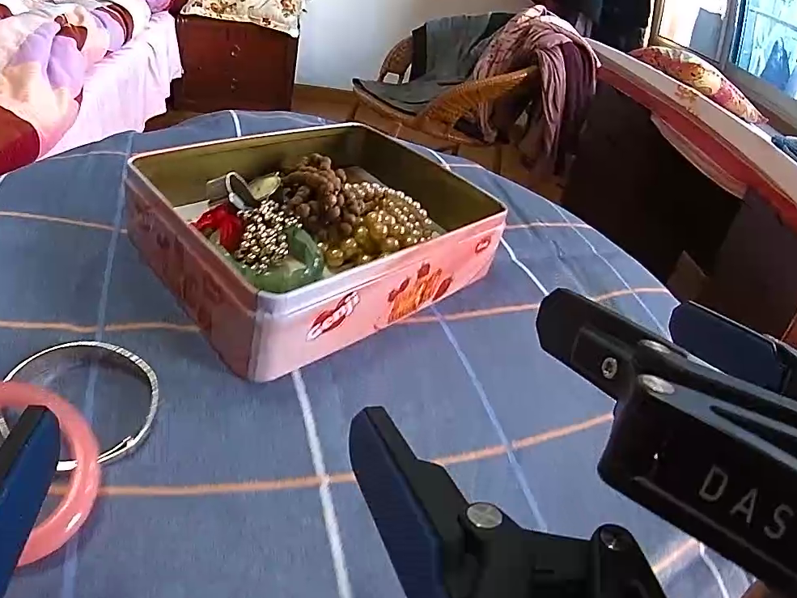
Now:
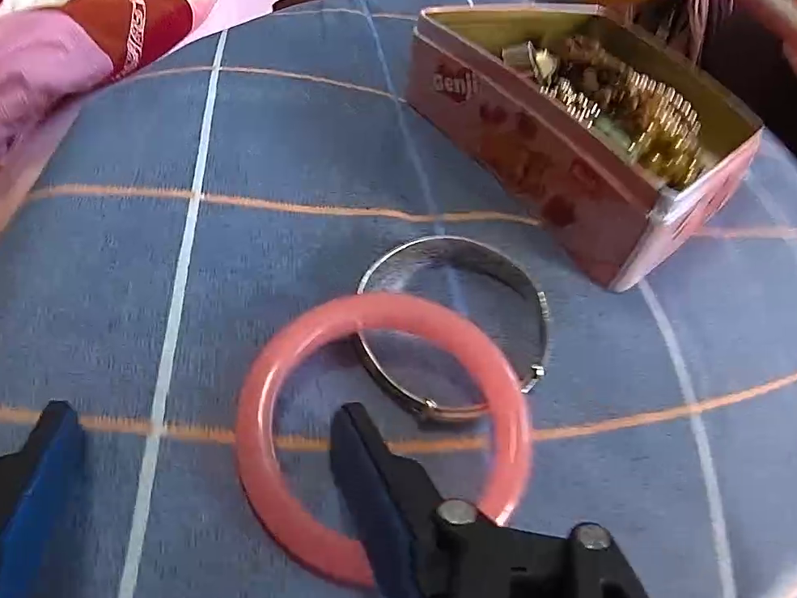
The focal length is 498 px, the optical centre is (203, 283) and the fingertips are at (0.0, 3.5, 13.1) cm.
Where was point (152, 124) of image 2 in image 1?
out of view
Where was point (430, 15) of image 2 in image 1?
[137, 160]
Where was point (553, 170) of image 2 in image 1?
[197, 285]
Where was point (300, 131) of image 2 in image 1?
[22, 262]
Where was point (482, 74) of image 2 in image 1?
[155, 210]
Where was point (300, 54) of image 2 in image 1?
[49, 196]
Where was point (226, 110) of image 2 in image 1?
out of view
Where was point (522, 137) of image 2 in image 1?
[179, 260]
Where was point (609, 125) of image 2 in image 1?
[304, 236]
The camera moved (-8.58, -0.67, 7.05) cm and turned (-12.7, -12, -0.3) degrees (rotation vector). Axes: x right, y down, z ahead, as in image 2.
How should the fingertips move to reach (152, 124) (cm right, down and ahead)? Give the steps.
Same point in image 1: out of view, so can't triangulate
Depth ~ 20.1 cm
Right of the camera ~ -2.1 cm
Down from the camera ~ -6.7 cm
From the fingertips = (right, down, depth) - fingertips = (-2.1, -6.7, 20.1) - (0.0, 3.5, 13.1) = (-2.1, -10.2, 7.0) cm
Would the fingertips close on that exact spot? no
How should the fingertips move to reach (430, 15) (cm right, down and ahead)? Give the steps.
Same point in image 1: (137, 160)
Lens distortion: too large to triangulate
Depth ~ 19.4 cm
Right of the camera ~ 10.8 cm
Down from the camera ~ -12.7 cm
From the fingertips = (right, down, depth) - fingertips = (10.8, -12.7, 19.4) - (0.0, 3.5, 13.1) = (10.8, -16.2, 6.3) cm
Would the fingertips close on that exact spot? no
